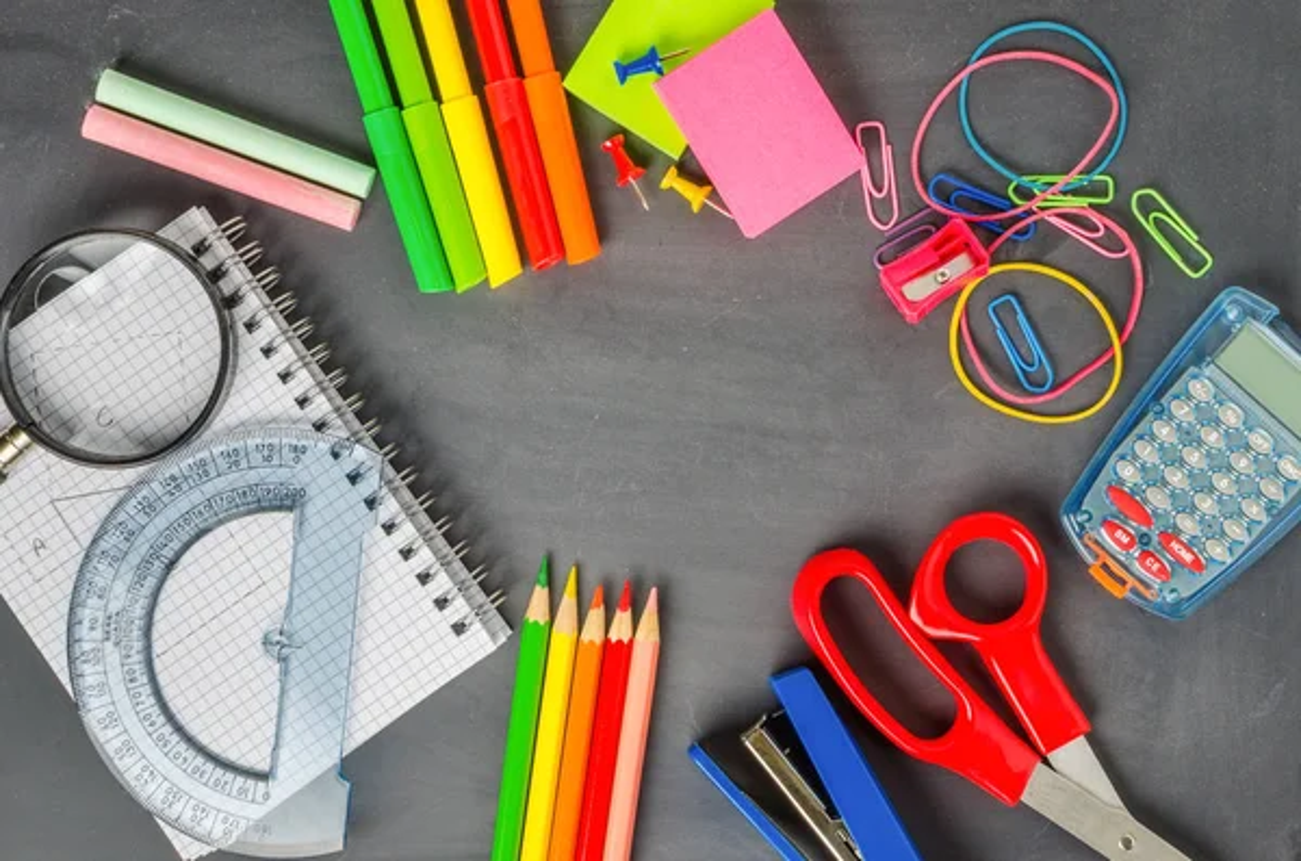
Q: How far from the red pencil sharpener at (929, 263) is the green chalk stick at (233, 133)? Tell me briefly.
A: 192 mm
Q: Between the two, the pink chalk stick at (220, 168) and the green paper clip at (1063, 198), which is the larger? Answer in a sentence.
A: The pink chalk stick is bigger.
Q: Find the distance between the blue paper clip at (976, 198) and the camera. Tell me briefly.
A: Roughly 531 mm.
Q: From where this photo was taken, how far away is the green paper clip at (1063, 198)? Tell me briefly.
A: Depth: 529 mm.
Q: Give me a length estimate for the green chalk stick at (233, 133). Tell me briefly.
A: 80 mm, roughly.
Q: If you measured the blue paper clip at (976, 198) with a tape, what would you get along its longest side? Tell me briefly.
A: Looks like 32 mm.
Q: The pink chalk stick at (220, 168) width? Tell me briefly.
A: Approximately 9 mm.
